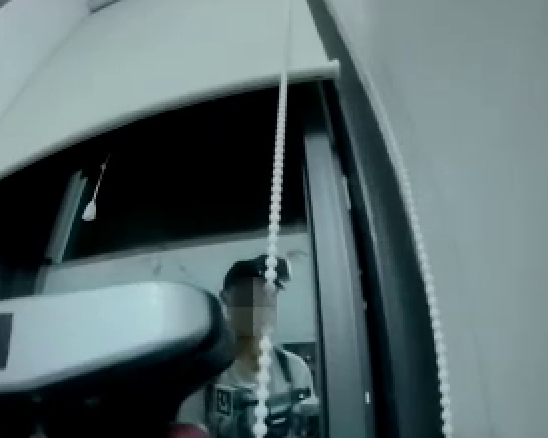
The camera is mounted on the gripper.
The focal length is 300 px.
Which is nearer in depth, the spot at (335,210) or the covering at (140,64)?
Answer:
spot at (335,210)
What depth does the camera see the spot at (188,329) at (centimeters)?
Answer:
8.8
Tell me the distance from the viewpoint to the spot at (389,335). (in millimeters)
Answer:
197
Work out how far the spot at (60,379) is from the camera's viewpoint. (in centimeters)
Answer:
6.9
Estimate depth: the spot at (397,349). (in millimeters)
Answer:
191
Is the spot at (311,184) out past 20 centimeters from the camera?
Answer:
Yes.
